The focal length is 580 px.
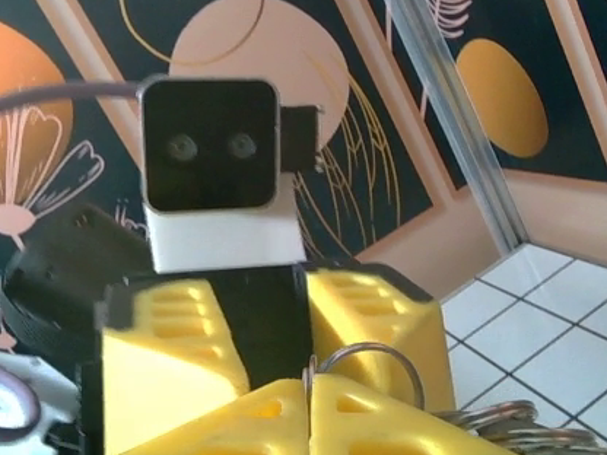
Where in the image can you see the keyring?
[364,347]

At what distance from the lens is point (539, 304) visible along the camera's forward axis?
2.425 feet

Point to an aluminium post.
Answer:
[416,31]

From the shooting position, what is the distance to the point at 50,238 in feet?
0.79

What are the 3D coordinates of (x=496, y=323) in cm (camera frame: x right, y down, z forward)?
(24.8, 12.2, 74.7)

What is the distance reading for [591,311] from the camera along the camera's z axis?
67.9 cm

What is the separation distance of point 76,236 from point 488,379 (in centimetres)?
54.8

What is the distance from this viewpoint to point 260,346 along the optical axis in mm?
178

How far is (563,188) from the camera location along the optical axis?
0.77 metres

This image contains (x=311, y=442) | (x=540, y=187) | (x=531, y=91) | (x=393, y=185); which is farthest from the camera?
(x=393, y=185)

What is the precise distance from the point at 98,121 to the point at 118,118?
2.6 cm

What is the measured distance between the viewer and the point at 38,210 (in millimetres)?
728

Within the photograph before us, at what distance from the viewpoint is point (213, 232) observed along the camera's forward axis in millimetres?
188

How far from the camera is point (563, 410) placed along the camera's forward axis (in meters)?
0.58

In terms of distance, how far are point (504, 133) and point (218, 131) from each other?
28.02 inches

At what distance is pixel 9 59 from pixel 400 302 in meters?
0.70

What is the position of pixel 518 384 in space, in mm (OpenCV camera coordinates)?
(234, 170, 637)

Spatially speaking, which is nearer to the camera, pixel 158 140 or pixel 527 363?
pixel 158 140

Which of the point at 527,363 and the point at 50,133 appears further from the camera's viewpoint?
the point at 50,133
